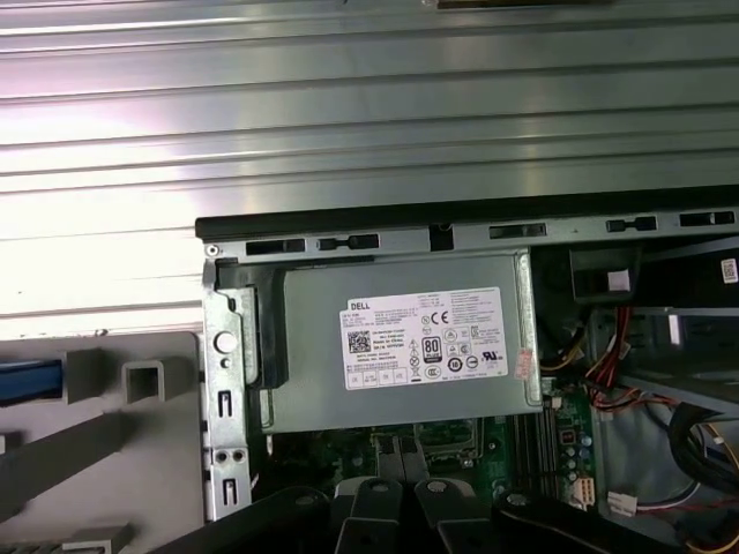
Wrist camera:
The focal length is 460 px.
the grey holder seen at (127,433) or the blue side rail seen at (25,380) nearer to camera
the blue side rail
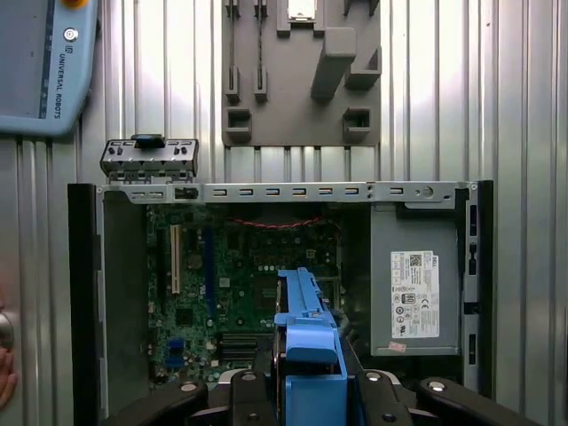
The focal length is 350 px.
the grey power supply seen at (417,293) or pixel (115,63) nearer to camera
the grey power supply seen at (417,293)
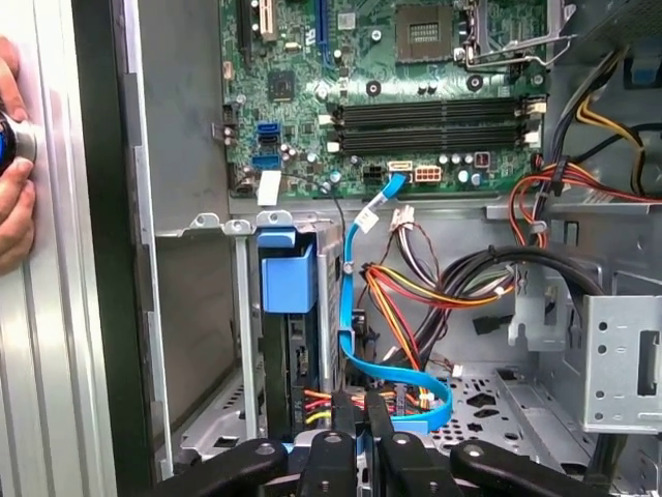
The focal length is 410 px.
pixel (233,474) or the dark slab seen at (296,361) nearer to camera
pixel (233,474)
